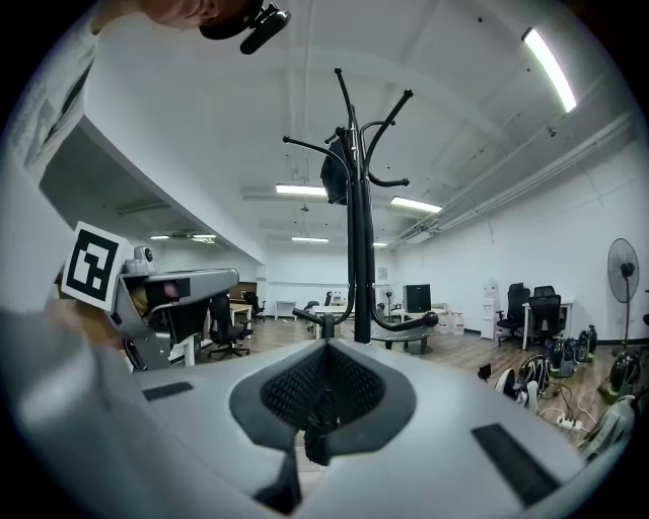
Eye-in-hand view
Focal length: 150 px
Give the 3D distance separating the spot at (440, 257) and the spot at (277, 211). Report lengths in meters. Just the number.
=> 5.11
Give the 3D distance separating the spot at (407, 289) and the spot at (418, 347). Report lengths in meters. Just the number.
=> 1.25
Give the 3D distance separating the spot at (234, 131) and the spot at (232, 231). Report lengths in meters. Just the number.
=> 2.21
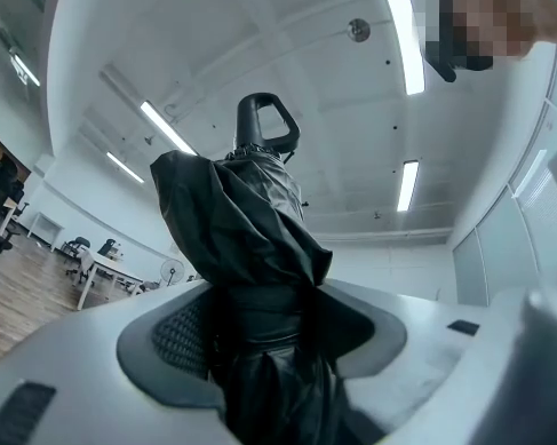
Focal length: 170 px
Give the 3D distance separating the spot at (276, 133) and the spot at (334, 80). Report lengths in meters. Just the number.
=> 1.40
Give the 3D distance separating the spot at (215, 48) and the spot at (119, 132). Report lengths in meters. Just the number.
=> 3.27
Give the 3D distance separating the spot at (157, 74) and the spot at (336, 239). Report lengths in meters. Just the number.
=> 5.20
